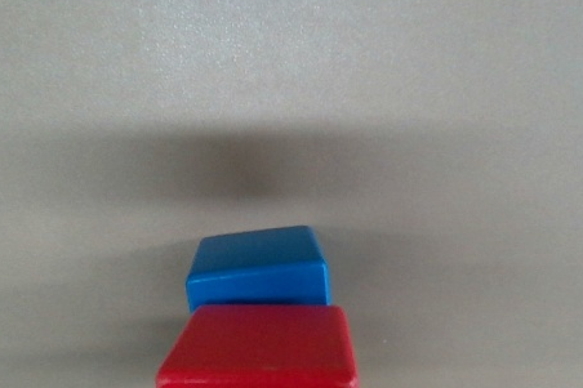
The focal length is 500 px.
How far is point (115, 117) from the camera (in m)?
0.200
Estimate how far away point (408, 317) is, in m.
0.236
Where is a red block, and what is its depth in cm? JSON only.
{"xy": [259, 380], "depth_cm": 12.5}
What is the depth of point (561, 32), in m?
0.207
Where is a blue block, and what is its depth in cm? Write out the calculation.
Location: (267, 266)
Edges: (192, 270), (326, 264)
Apparent size = √((326 − 192)² + (270 − 264)²) = 134 px
Real size ≈ 4.8 cm
Distance = focal length × real size ÷ apparent size = 500 × 4.8 ÷ 134 = 17.9 cm
